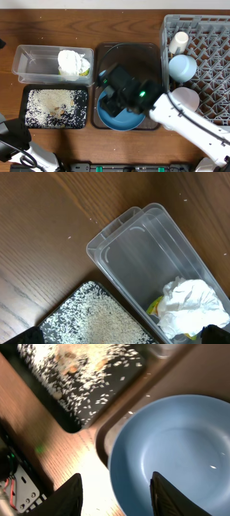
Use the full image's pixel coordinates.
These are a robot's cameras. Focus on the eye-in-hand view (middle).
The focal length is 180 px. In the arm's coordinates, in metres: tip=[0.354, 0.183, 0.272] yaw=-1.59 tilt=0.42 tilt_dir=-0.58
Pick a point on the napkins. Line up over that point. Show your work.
Napkins: at (193, 307)
Where the gripper would land: (88, 273)
Gap right in the image ≈ 0.193 m
Gap up in the image ≈ -0.060 m
Image right, in the arm's axes = (cos(yaw), sin(yaw)) = (cos(-1.59), sin(-1.59)) = (-0.019, -1.000)
Image up, in the arm's axes = (-sin(yaw), cos(yaw)) = (1.000, -0.019)
Move = gap right × image right + gap up × image up = 0.193 × (-0.019, -1.000) + (-0.060) × (1.000, -0.019) = (-0.064, -0.192) m
Target = tip + move = (0.354, 0.183) + (-0.064, -0.192) = (0.290, -0.009) m
Distance to move = √((-0.064)² + (-0.192)²) = 0.202 m
Lined up before moving (within 0.02 m)? 0.202 ≥ 0.02, so no
